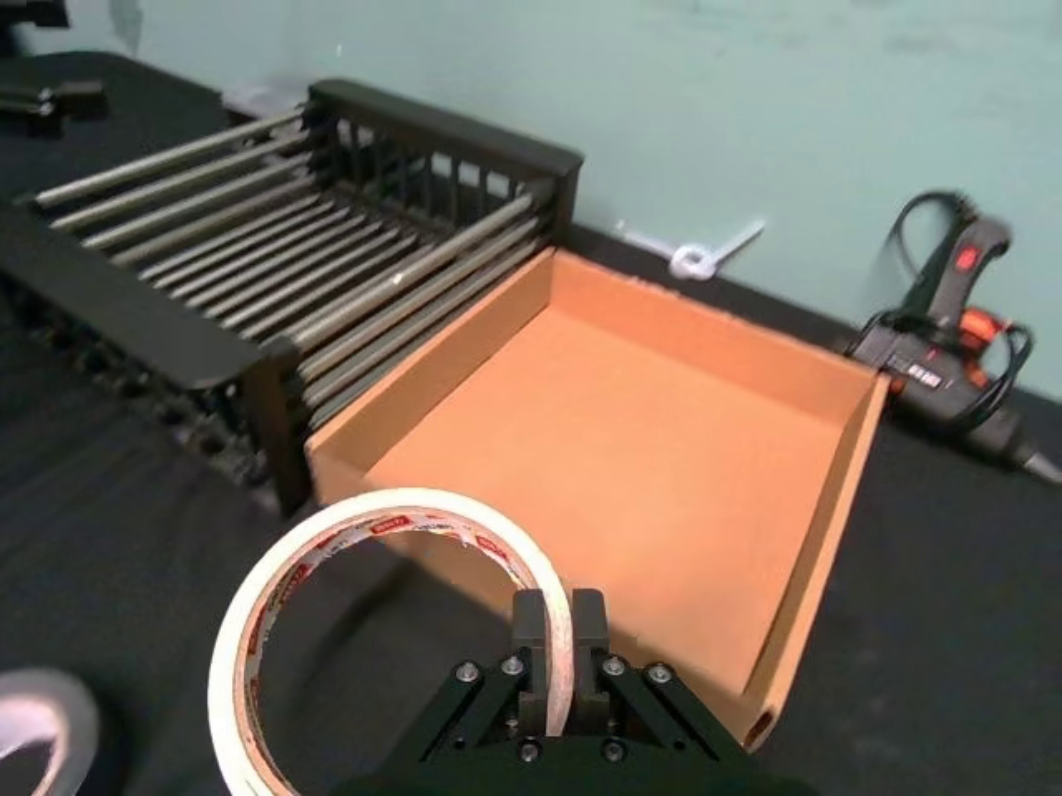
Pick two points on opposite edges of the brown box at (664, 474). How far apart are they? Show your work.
True size ≈ 20.0 cm
Edge pixels: (432, 340), (828, 570)
Size in pixels = sqrt((828 - 432)^2 + (570 - 340)^2) = 458 px
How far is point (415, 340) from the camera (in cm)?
32.6
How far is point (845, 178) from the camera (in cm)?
37.5
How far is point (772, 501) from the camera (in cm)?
30.8
